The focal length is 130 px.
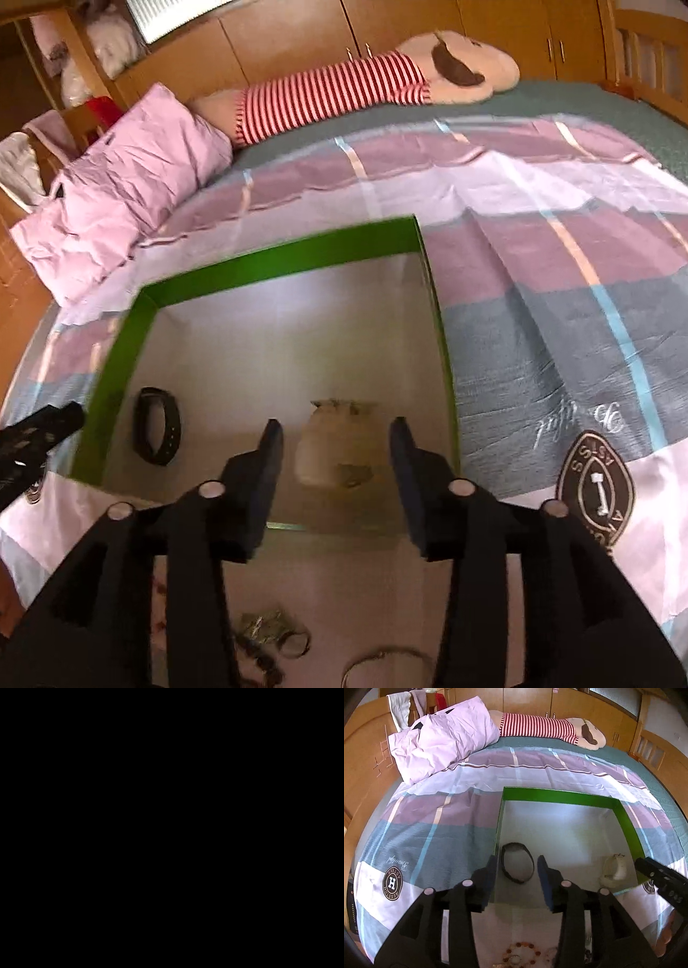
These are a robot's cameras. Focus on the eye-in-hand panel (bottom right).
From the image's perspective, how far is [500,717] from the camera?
0.620m

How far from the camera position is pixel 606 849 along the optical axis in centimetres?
24.2

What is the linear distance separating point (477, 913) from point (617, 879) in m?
0.231

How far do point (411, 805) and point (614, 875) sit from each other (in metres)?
0.523

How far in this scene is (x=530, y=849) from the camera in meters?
0.242

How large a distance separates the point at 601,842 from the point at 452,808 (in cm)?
36.2

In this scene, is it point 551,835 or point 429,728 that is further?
point 429,728

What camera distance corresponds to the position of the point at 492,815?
0.964 ft

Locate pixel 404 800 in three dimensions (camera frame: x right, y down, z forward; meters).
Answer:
(-0.373, -0.083, 0.317)

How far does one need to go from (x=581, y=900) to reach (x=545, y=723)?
3.076 ft

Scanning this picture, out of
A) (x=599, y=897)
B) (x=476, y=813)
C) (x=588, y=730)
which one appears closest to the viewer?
(x=599, y=897)

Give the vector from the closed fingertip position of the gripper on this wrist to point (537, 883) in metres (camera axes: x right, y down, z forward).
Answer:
(0.036, 0.063, 0.072)

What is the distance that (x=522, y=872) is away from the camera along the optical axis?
0.215 m

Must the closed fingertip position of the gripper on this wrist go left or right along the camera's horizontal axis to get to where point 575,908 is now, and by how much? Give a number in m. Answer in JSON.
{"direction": "right", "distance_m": 0.032}

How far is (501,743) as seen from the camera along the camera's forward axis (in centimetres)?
62.1

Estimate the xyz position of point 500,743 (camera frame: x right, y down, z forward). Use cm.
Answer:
(-8.5, -45.0, 62.0)

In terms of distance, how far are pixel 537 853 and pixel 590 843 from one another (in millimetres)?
122

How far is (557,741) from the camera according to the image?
698 mm

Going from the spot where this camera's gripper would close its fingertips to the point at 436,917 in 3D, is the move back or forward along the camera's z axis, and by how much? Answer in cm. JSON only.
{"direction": "back", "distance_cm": 8.1}

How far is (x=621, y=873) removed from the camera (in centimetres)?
15.3

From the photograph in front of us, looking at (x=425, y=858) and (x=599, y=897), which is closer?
(x=599, y=897)

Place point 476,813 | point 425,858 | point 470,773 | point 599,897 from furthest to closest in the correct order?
point 470,773 > point 476,813 > point 425,858 > point 599,897

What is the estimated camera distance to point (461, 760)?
45.5cm

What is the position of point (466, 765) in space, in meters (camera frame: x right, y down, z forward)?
(-0.180, -0.220, 0.427)

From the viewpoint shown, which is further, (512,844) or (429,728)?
(429,728)

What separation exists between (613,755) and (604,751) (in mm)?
88

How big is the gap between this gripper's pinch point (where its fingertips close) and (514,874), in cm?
9.3
